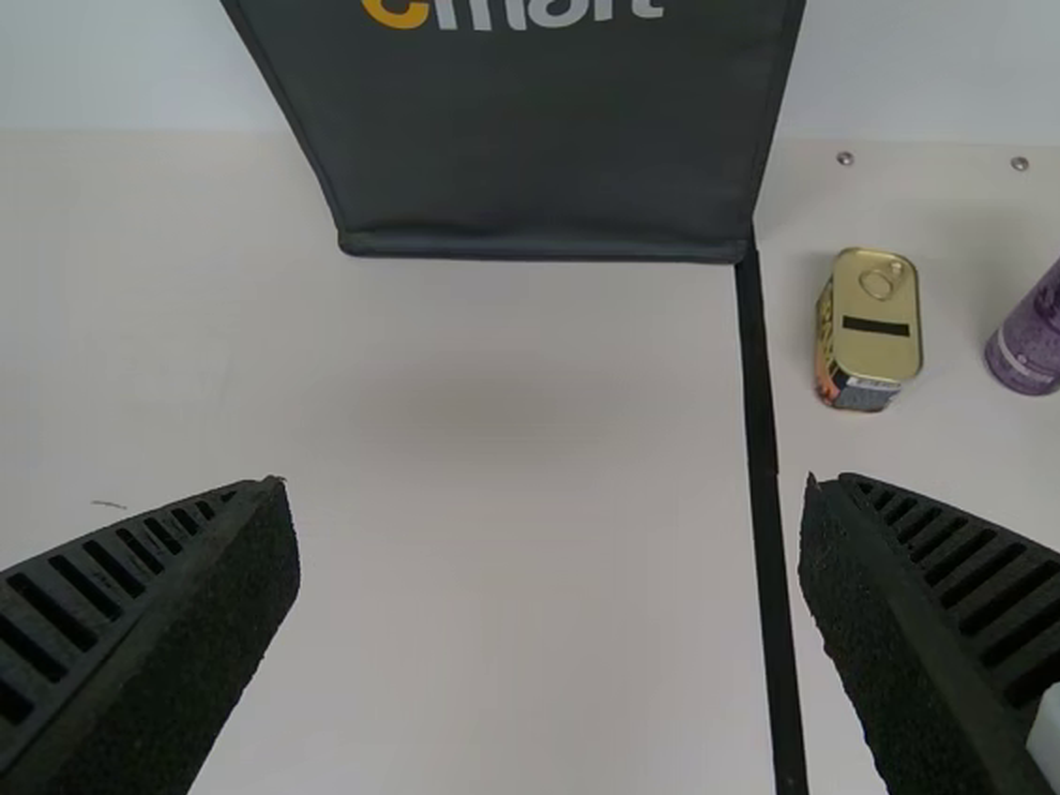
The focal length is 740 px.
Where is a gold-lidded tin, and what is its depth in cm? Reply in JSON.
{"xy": [869, 308], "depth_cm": 46.8}
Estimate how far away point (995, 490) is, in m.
0.469
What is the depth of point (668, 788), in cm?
39.2
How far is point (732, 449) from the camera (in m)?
0.476
